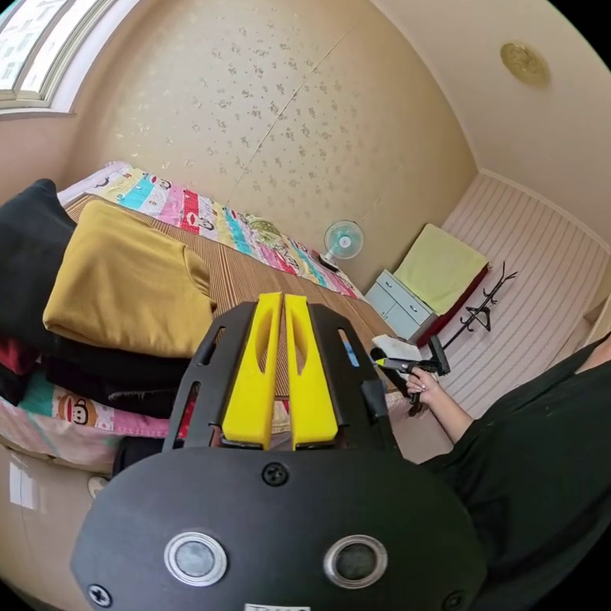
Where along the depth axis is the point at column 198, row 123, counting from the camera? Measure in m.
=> 1.39
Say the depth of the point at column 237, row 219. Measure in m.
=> 1.92
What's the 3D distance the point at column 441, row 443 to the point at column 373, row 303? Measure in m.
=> 2.38
